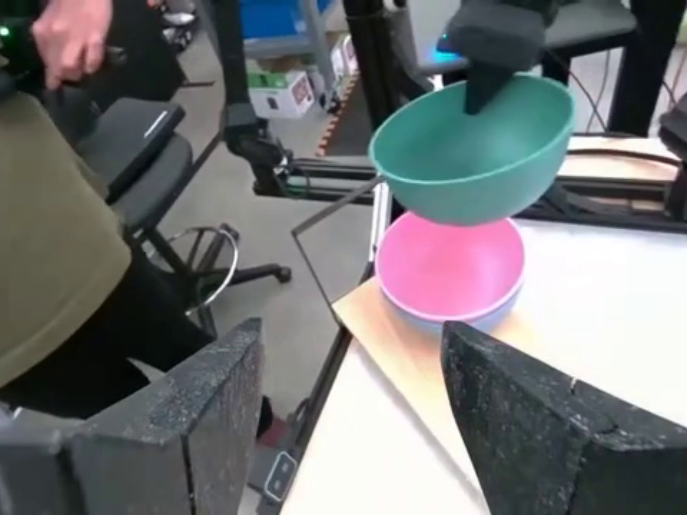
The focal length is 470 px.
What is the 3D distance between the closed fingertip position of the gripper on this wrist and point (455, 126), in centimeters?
34.6

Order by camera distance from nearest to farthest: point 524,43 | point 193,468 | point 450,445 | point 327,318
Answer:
point 193,468 → point 524,43 → point 450,445 → point 327,318

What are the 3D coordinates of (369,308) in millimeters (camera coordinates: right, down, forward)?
(32, 63, 573)

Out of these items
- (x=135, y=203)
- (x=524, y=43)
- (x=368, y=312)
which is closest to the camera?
(x=524, y=43)

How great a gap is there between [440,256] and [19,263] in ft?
1.752

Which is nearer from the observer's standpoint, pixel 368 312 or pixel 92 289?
pixel 368 312

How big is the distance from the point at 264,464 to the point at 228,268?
4.637 feet

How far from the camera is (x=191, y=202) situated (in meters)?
2.457

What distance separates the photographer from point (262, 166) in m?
0.786

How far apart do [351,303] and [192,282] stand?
138.4cm

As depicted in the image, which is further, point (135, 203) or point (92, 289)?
point (135, 203)

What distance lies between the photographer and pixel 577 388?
72 mm

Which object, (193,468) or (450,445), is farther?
(450,445)

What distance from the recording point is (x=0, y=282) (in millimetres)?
558

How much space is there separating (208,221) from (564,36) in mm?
1840

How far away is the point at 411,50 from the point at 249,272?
1.367m

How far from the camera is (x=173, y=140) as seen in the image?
151.5 centimetres

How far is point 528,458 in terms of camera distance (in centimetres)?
7.3

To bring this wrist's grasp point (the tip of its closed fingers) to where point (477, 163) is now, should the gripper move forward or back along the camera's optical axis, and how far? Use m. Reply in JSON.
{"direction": "forward", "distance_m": 0.308}

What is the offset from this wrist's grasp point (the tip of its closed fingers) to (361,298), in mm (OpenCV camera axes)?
(19, 32, 477)

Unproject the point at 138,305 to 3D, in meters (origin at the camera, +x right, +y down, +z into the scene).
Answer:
(-0.399, 0.093, 0.865)

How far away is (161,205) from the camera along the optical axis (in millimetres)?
1363

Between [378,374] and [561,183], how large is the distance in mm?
374

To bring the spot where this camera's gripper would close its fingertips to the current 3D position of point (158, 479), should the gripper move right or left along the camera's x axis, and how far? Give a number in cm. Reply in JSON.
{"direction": "left", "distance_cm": 2.4}

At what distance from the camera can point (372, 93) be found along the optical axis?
0.586m

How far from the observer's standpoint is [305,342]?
65.76 inches

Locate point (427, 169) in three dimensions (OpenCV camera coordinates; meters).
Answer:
(0.074, -0.079, 0.420)
